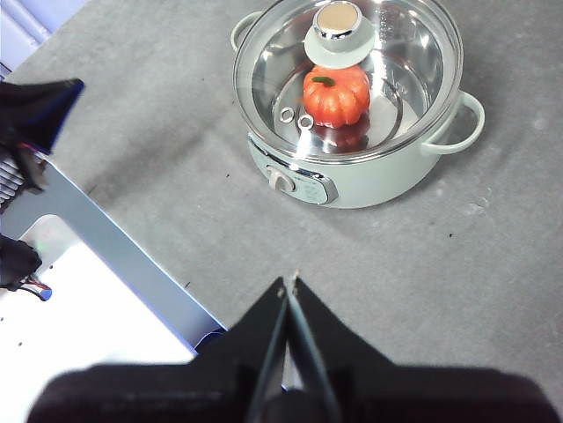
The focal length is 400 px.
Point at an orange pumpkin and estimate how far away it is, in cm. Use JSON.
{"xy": [336, 95], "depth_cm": 44.5}
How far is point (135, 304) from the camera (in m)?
0.51
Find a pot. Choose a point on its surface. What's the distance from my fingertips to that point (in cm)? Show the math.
Where the fingertips would meet: pixel (288, 286), depth ≈ 13.4 cm
Pot: pixel (353, 167), depth ≈ 38.7 cm
Forward = object depth − fingertip depth = 38.7 − 13.4 = 25.3 cm
Right of the fingertips ≈ 6.3 cm
Down from the fingertips ≈ -6.7 cm
Straight-line distance = √(forward² + right² + down²) = √(25.3² + 6.3² + (-6.7)²) = 26.9 cm
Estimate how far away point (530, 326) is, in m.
0.42
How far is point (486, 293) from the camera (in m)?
0.44
